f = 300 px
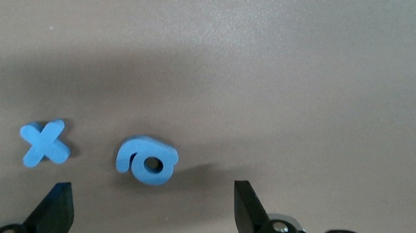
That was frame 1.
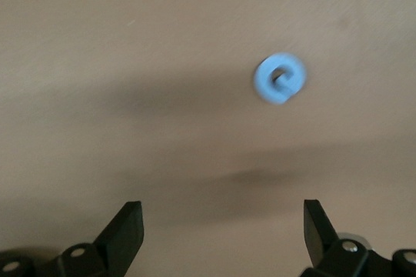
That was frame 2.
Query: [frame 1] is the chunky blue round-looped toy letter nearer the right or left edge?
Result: Left.
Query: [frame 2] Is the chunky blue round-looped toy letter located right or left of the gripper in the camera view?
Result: Right.
